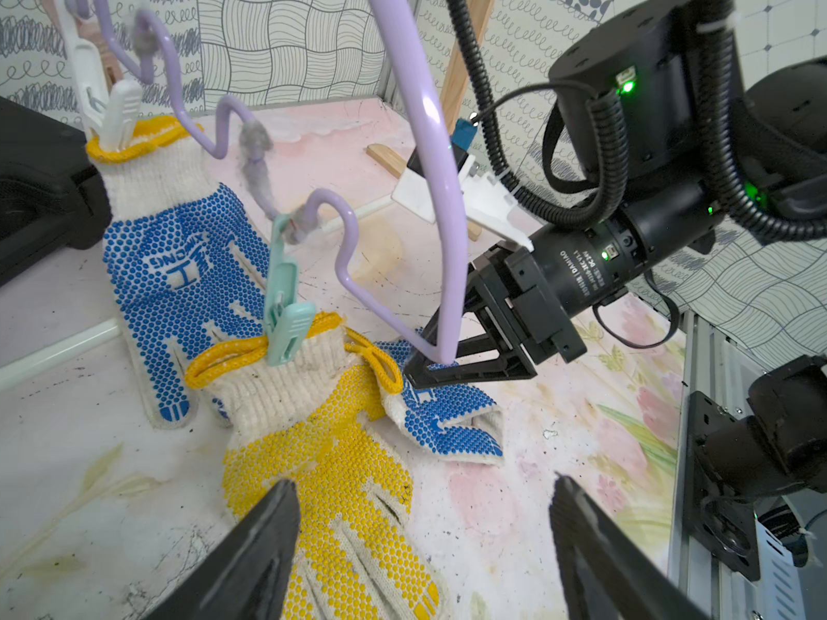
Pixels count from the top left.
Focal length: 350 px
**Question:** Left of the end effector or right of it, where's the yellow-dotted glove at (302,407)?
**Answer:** Left.

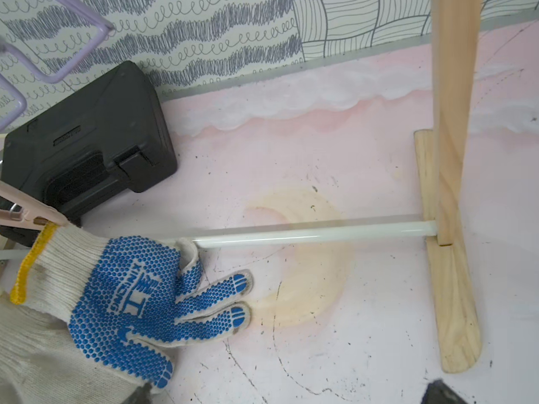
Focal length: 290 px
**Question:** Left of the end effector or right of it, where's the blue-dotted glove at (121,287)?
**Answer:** Left.

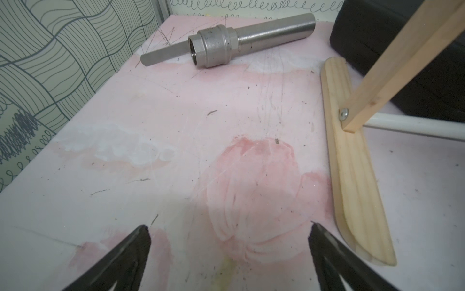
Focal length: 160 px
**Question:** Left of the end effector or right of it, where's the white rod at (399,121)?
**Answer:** Right.

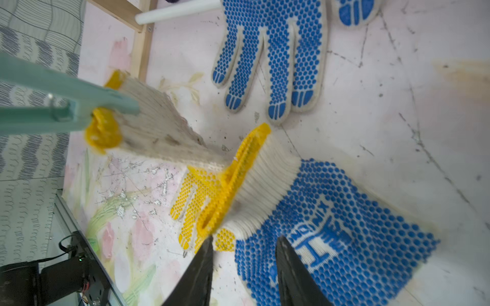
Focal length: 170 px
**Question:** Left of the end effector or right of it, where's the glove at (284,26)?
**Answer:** Right.

